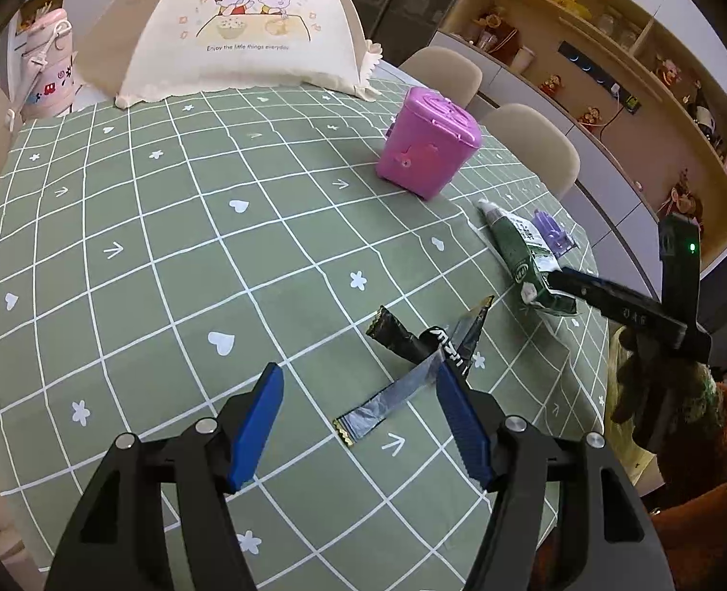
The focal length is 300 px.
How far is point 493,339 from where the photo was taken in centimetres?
23.2

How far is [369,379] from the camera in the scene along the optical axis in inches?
6.83

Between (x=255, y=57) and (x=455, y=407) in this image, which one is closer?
(x=455, y=407)

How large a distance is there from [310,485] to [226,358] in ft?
0.27

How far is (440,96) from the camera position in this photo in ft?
0.80

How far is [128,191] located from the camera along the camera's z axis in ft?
0.55

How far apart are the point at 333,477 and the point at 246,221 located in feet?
0.58

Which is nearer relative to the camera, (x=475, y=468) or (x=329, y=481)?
(x=475, y=468)

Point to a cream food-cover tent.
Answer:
(236,42)

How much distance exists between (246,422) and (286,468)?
0.217ft

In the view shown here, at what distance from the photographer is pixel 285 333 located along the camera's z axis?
0.17 meters

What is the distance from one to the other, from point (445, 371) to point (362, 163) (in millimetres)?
255

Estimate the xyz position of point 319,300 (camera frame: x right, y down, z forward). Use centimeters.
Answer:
(-2.8, 0.3, 18.8)

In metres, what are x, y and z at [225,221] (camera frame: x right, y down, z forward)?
(-0.098, -0.053, 0.190)

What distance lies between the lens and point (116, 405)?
0.11 meters

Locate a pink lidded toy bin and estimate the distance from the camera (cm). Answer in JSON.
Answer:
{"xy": [426, 143], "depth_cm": 23.4}

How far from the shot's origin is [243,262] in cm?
18.0

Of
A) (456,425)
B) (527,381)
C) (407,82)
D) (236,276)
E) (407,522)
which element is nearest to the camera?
(456,425)

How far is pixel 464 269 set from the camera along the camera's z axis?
26.3cm
